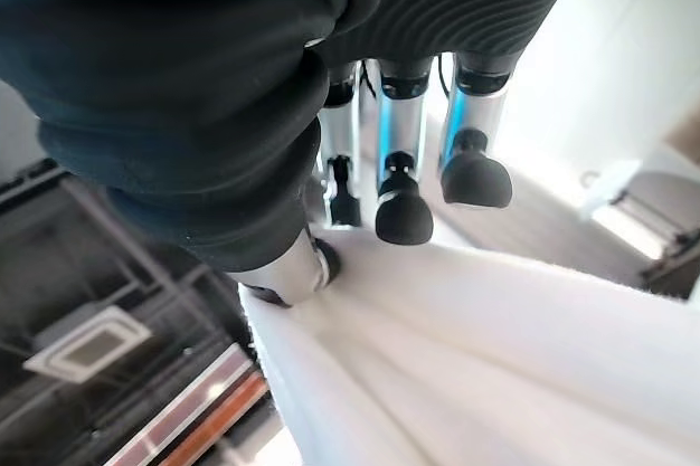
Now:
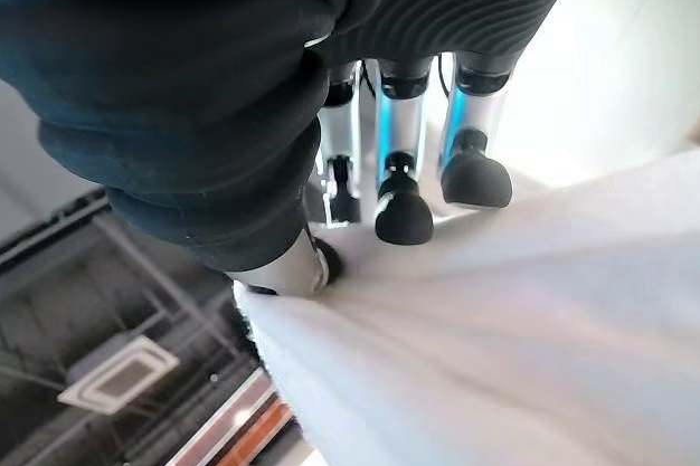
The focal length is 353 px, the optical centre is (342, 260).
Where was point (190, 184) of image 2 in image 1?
on the gripper
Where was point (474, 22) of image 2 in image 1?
on the gripper
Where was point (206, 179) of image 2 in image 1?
on the gripper
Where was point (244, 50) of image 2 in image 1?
on the gripper
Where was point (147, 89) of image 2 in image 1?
on the gripper
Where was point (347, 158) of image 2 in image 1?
on the gripper
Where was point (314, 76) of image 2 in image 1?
on the gripper
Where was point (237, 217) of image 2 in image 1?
on the gripper
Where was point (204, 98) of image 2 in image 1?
on the gripper
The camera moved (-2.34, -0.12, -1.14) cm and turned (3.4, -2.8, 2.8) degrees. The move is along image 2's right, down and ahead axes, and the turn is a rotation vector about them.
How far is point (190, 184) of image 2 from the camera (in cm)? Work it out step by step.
Match in image 1: it moves with the camera, so can't triangulate
Estimated depth ~ 5.6 cm
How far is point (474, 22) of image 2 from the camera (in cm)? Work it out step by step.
Match in image 1: it moves with the camera, so can't triangulate
Estimated depth ~ 7.6 cm
